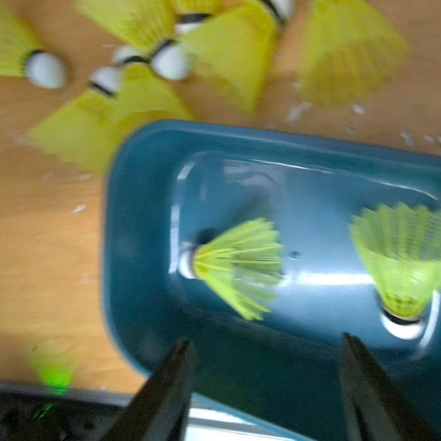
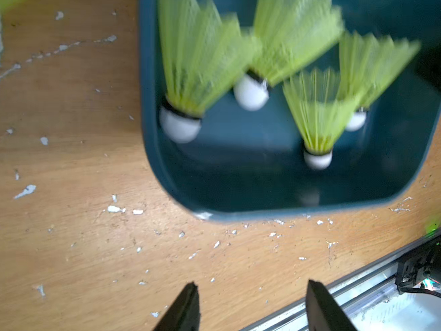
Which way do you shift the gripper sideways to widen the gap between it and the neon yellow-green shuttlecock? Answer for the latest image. Left.
